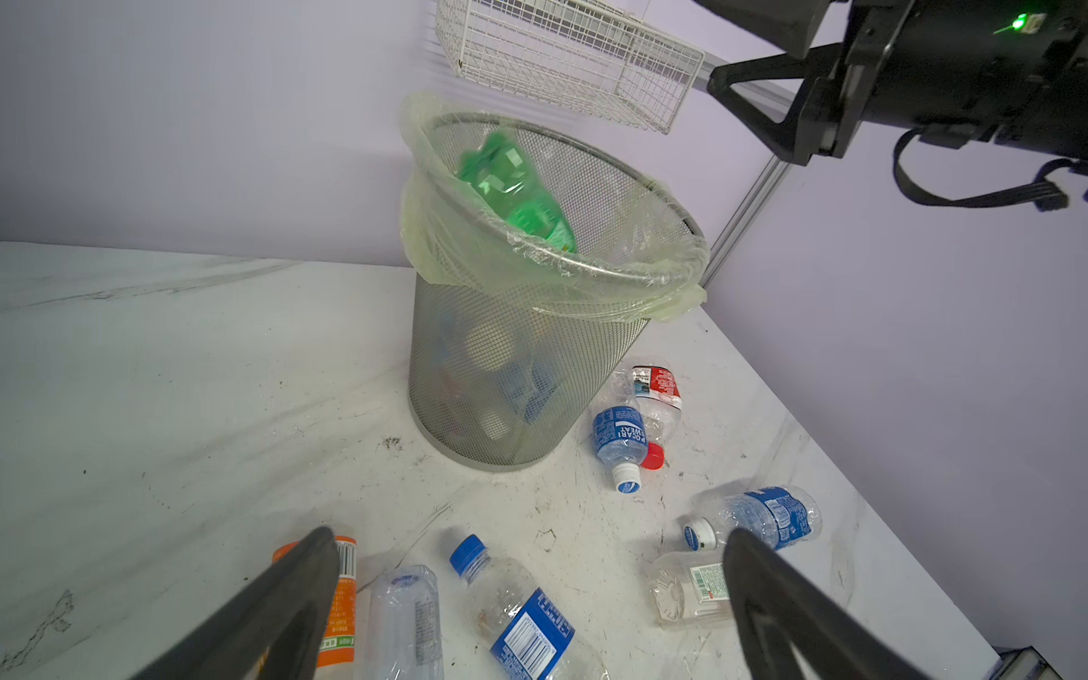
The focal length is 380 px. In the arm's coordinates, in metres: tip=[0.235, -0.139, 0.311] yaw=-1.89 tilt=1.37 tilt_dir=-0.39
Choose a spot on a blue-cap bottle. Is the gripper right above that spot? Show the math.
Blue-cap bottle: pixel (517, 613)
Where the gripper would land: below the image
Error right in the image ~ 0.065 m
Error up in the image ~ 0.062 m
Image right, in the arm's axes = (cos(yaw), sin(yaw)) = (cos(-1.89), sin(-1.89)) = (-0.314, -0.949)
Image up, in the arm's axes = (-sin(yaw), cos(yaw)) = (0.949, -0.314)
Move = error right * image right + error up * image up = 0.065 * (-0.314, -0.949) + 0.062 * (0.949, -0.314) = (0.038, -0.081) m
New position = tip + move = (0.235, -0.139) + (0.038, -0.081) = (0.273, -0.220) m
Distance to move = sqrt(0.038**2 + (-0.081)**2) = 0.089 m
Lined up (within 0.02 m)? 0.089 >= 0.02, so no
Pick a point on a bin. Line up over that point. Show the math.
Bin: pixel (500, 364)
Where the gripper would land: below the image
Error right in the image ~ 0.010 m
Error up in the image ~ 0.192 m
Image right, in the arm's axes = (cos(yaw), sin(yaw)) = (cos(-1.89), sin(-1.89)) = (-0.314, -0.949)
Image up, in the arm's axes = (-sin(yaw), cos(yaw)) = (0.949, -0.314)
Move = error right * image right + error up * image up = 0.010 * (-0.314, -0.949) + 0.192 * (0.949, -0.314) = (0.179, -0.070) m
New position = tip + move = (0.235, -0.139) + (0.179, -0.070) = (0.414, -0.209) m
Distance to move = sqrt(0.179**2 + (-0.070)**2) = 0.192 m
Lined up before moving (within 0.02 m)? 0.192 >= 0.02, so no
